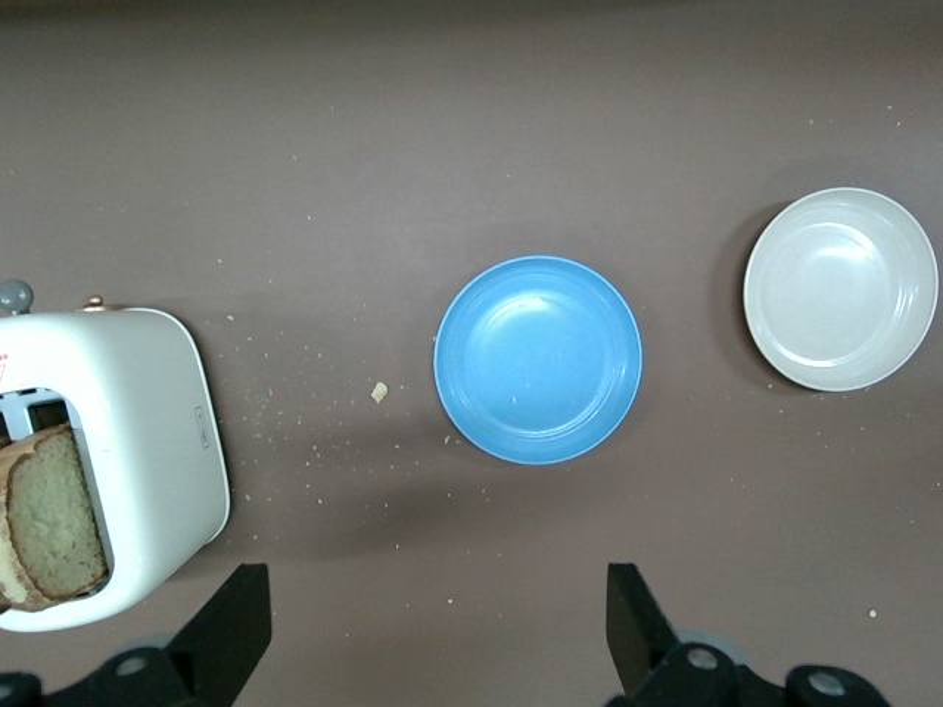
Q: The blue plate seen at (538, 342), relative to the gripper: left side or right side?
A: right
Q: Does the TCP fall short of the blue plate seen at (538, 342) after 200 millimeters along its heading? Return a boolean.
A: true
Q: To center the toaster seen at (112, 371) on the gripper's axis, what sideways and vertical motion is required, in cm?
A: 24.4 centimeters left; 3.3 centimeters up
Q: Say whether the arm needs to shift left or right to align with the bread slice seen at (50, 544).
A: left
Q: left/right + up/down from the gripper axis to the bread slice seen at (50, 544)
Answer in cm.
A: 25.6 centimeters left; 6.9 centimeters down
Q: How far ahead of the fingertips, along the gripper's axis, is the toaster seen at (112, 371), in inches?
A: about 9.2 inches
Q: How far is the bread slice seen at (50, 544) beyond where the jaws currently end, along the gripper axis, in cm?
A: about 18.3 centimeters
